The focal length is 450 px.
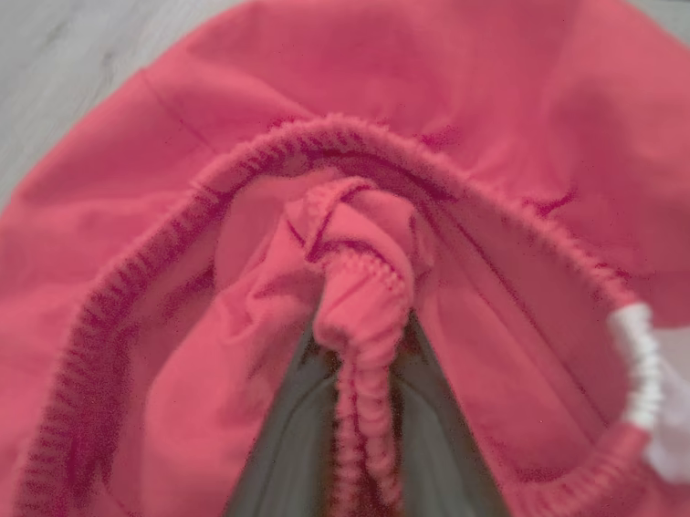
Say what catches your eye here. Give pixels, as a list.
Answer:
- matt red-and-white cloth garment [507,96]

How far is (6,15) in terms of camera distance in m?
0.961

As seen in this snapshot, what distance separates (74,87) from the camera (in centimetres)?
82.2

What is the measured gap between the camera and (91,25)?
0.902m

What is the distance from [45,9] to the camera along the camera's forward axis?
94.9cm
